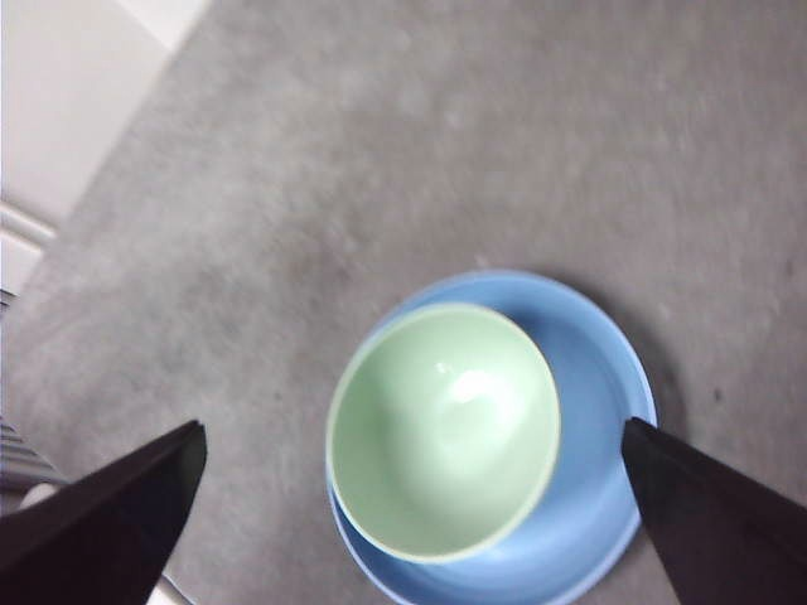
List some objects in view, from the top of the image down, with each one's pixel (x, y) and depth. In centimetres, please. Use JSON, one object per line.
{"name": "light green cup", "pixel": [443, 430], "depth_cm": 36.1}
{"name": "blue plate", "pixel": [588, 516], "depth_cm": 30.5}

